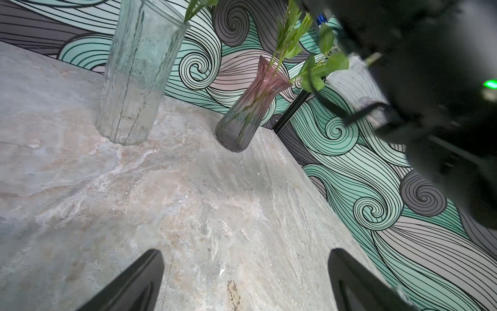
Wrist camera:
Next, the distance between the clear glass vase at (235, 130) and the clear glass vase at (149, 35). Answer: It's about 28.5 cm.
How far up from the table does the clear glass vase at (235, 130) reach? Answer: Its top is 21.3 cm up.
